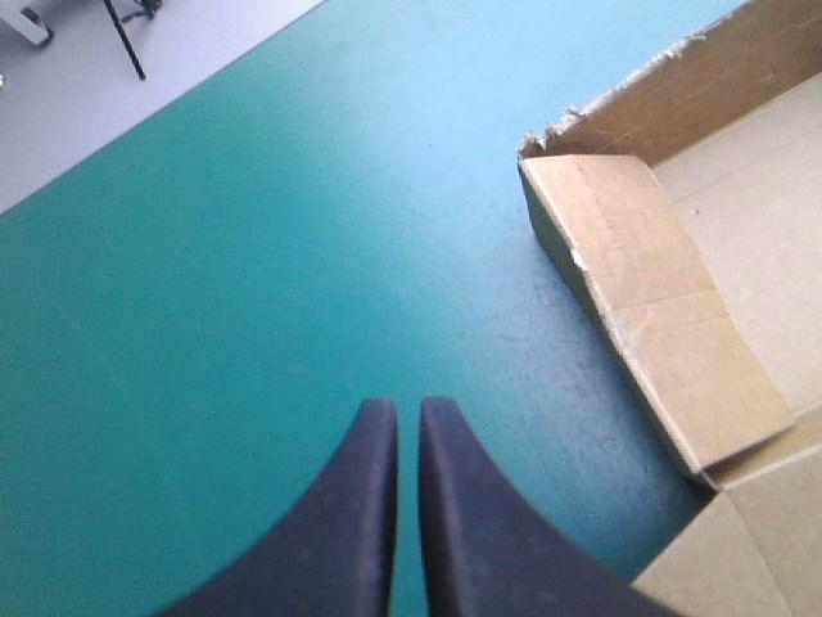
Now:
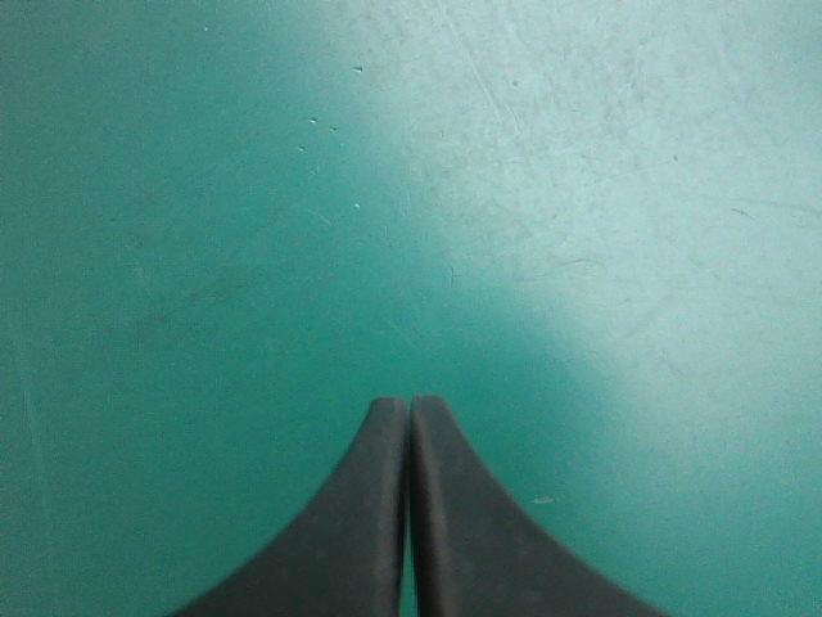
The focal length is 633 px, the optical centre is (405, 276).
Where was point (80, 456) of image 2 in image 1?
out of view
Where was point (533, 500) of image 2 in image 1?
out of view
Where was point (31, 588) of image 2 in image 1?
out of view
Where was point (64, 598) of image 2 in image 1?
out of view
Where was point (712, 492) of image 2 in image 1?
out of view
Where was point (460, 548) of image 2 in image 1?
on the gripper
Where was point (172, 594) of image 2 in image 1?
out of view
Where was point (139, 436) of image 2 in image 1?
out of view
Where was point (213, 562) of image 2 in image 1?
out of view
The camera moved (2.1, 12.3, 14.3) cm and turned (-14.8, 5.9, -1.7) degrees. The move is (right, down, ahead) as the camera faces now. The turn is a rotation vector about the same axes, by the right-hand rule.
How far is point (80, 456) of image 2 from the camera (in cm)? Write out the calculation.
Match in image 1: out of view, so can't triangulate
Depth by eye ≈ 29.4 cm
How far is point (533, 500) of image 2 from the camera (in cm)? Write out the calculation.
Match in image 1: out of view, so can't triangulate
Depth by eye ≈ 25.2 cm
